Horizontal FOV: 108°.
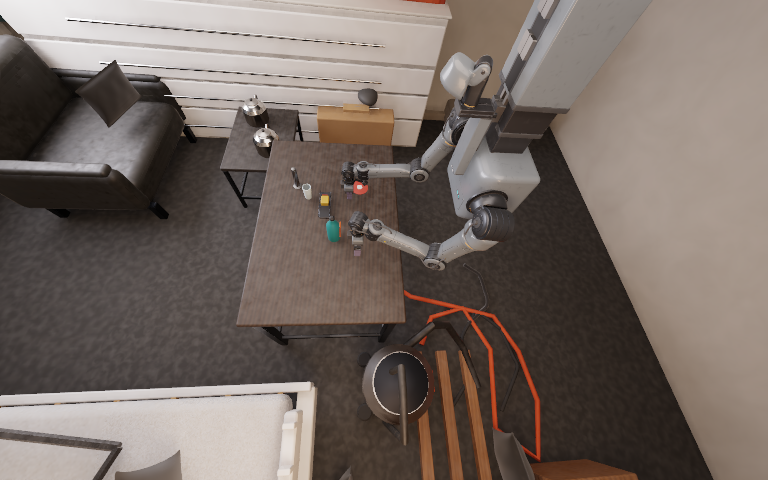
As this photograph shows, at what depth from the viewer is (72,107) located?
228.0cm

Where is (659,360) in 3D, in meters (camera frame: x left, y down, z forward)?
(-2.196, 0.961, 2.229)

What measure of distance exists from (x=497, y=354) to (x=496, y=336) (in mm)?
133

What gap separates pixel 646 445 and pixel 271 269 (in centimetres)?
276.7

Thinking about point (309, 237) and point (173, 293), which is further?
point (173, 293)

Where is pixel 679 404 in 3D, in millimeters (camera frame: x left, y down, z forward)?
(-2209, 1230, 2090)

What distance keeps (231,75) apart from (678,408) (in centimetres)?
431.5

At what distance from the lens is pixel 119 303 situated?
2035 millimetres

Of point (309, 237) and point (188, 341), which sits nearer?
point (309, 237)

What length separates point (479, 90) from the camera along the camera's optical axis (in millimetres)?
725

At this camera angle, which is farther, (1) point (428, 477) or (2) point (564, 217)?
(2) point (564, 217)

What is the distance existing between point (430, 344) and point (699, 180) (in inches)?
88.40

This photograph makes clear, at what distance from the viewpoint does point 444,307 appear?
89.21 inches

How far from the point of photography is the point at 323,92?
96.46 inches

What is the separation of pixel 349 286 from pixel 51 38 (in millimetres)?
2867

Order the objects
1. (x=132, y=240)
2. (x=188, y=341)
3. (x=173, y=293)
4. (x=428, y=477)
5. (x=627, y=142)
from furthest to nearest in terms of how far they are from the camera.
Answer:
1. (x=627, y=142)
2. (x=132, y=240)
3. (x=173, y=293)
4. (x=188, y=341)
5. (x=428, y=477)

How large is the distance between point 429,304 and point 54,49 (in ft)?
11.175

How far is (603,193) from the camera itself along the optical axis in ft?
9.001

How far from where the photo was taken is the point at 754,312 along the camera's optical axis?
1.705 meters

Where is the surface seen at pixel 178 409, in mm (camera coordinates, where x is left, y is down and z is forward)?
(980, 809, 1334)

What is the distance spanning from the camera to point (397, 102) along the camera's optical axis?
2567 mm

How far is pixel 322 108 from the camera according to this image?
2.533 metres

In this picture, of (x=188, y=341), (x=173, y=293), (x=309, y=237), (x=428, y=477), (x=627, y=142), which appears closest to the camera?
(x=309, y=237)
